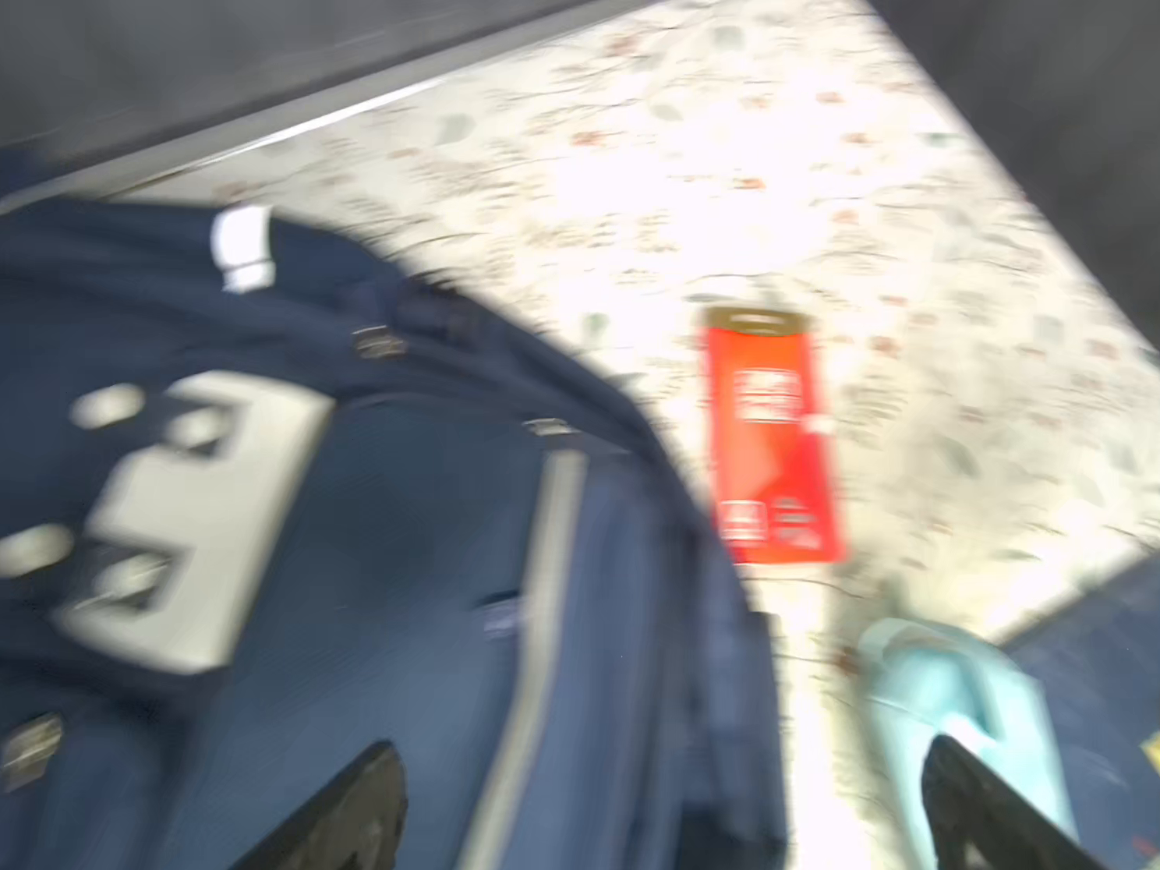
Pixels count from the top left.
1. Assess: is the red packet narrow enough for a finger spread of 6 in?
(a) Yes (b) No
(a)
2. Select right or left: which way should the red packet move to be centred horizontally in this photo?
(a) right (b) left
(b)
